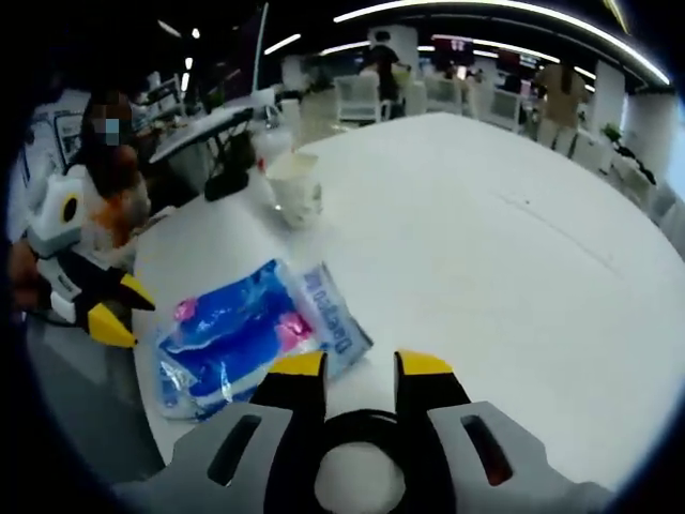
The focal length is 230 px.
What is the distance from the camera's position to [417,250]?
24.2 cm

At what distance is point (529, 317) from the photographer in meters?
0.163

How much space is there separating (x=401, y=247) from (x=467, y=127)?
0.664m

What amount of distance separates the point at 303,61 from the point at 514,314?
183.65 inches

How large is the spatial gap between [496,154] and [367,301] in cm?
51.3

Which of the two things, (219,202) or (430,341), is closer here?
(430,341)

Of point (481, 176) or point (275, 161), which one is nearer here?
point (275, 161)

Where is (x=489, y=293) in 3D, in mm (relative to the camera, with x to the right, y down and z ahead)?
(134, 42, 191)

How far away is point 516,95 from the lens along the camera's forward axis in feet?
4.372

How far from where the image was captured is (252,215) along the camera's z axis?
1.058 ft

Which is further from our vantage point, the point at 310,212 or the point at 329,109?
the point at 329,109

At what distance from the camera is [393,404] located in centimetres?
13.5

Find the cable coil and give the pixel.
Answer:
(353, 422)

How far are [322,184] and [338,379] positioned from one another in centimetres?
30.4

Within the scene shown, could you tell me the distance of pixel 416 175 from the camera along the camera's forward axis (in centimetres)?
37.0

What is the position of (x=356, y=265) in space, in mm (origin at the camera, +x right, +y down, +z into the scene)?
(4, 14, 234)

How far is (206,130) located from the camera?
1.051 ft

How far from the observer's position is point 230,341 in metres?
0.149
